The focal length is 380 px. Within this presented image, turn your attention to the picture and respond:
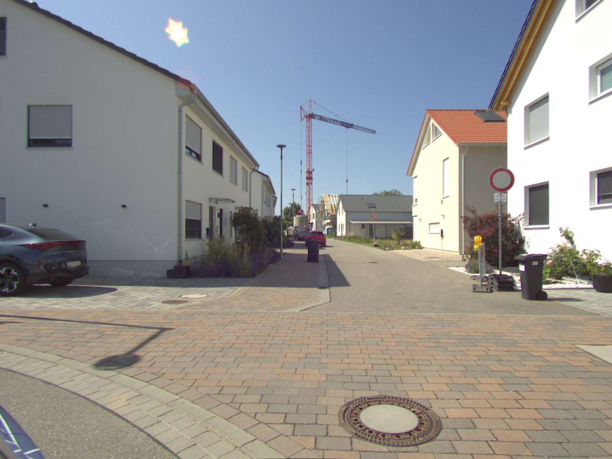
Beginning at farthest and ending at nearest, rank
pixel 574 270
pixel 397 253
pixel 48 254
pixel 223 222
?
pixel 397 253 > pixel 223 222 > pixel 574 270 > pixel 48 254

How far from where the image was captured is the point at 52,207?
39.3 ft

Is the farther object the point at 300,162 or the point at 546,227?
the point at 300,162

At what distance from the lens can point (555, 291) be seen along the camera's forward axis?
8.91 metres

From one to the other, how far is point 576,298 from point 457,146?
14.0m

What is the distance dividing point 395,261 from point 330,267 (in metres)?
3.66

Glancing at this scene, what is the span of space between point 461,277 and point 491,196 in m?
10.2

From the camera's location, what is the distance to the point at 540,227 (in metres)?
12.9

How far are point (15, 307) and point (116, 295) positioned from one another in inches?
75.5

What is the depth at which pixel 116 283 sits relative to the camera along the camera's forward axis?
35.1 ft

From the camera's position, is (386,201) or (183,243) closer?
(183,243)

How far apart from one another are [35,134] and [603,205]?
1660cm

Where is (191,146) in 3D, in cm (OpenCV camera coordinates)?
(-415, -293, 1385)

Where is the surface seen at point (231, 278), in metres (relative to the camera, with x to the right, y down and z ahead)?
(-2.32, 1.49, 11.97)

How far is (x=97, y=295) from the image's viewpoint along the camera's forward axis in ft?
27.8

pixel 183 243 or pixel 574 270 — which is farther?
pixel 183 243

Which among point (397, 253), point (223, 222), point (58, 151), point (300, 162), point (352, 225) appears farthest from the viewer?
point (300, 162)

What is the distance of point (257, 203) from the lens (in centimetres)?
3213

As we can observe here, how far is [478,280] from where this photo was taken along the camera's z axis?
1090 centimetres

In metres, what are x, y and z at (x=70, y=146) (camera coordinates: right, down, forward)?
(-7.39, -2.53, 11.92)

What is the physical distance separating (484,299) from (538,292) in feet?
3.41

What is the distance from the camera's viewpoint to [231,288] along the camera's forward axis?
32.5ft

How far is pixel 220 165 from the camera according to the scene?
59.6 ft
